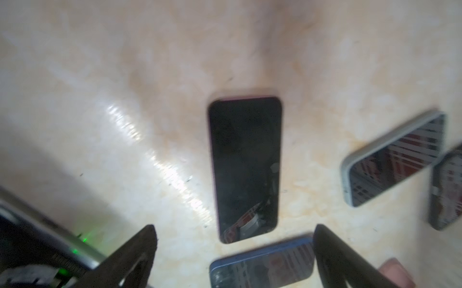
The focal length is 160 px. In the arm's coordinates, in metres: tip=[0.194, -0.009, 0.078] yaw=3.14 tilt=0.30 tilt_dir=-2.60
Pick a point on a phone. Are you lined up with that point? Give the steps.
Phone: at (244, 120)
Spot straight below the gripper: (214, 177)
Offset right in the image ≈ 0.029 m
Offset up in the image ≈ 0.050 m
Image right, in the arm's axes = (cos(yaw), sin(yaw)) = (cos(3.14), sin(3.14)) = (-1.000, 0.002)
Image up, in the arm's axes = (-sin(yaw), cos(yaw)) = (-0.002, -1.000)
Move = offset right × image right + offset up × image up = 0.029 × (-1.000, 0.002) + 0.050 × (-0.002, -1.000) = (-0.029, -0.050) m
New position = tip + move = (0.194, -0.009) + (-0.029, -0.050) = (0.165, -0.059) m
Length of the move = √((-0.029)² + (-0.050)²) = 0.058 m
Lined up (within 0.02 m)? 0.058 ≥ 0.02, so no
